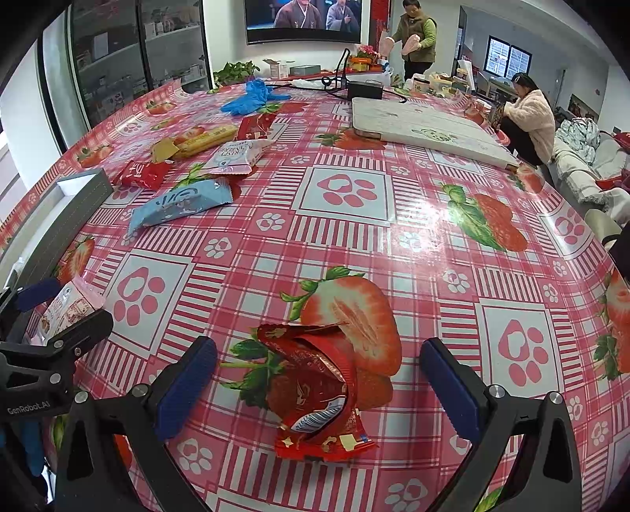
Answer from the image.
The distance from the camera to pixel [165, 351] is 10.9 cm.
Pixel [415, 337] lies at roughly 11.6 cm from the camera.
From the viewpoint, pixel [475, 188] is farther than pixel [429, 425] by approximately 11.3 cm.
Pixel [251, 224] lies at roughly 16.3 cm from the camera.
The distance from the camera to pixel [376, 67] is 254.3 cm.
